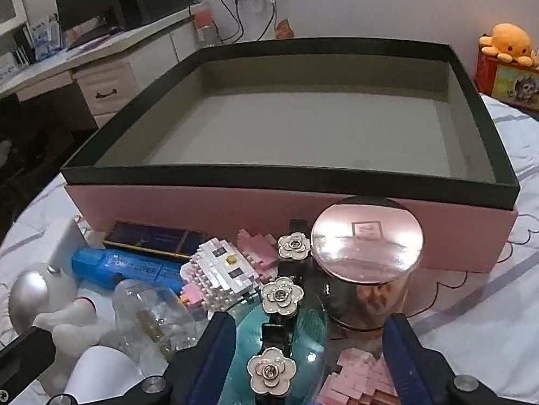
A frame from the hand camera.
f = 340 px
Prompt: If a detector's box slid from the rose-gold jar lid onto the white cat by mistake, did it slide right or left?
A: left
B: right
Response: A: left

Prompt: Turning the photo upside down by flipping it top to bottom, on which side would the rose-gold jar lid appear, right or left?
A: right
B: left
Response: A: right

